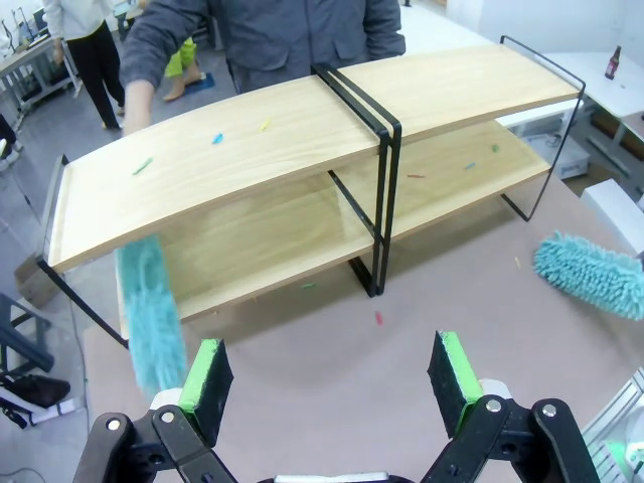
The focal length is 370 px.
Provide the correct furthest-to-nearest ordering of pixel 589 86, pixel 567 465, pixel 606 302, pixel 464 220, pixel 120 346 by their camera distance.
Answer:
1. pixel 589 86
2. pixel 464 220
3. pixel 120 346
4. pixel 606 302
5. pixel 567 465

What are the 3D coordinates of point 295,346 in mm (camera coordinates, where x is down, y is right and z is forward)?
(172, -46, 612)

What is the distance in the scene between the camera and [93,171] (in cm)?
41.2

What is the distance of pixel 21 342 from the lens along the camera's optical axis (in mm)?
1161

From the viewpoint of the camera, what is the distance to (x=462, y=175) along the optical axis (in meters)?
0.607

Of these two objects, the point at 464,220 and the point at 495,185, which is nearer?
the point at 495,185

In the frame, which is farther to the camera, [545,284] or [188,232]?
[545,284]

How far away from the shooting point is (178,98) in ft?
8.693

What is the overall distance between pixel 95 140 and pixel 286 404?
2.937 meters

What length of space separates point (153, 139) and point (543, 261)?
0.726 m

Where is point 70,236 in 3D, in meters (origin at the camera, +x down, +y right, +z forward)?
(-0.011, -0.283, 0.345)

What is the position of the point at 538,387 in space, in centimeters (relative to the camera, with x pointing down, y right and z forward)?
(24.5, 37.8, 52.5)

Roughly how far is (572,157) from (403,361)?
190.1 cm

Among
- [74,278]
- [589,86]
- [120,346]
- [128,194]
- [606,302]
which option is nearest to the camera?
[128,194]

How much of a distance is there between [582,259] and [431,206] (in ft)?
1.070

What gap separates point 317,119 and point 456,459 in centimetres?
41.1

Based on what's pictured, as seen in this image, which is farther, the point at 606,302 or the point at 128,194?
the point at 606,302

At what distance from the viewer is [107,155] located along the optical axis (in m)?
0.431

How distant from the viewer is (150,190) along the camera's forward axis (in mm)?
374

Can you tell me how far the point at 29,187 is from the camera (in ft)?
7.523

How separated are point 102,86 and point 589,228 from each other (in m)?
2.998

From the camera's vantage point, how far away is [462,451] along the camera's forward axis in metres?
0.075

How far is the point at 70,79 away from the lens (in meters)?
3.399
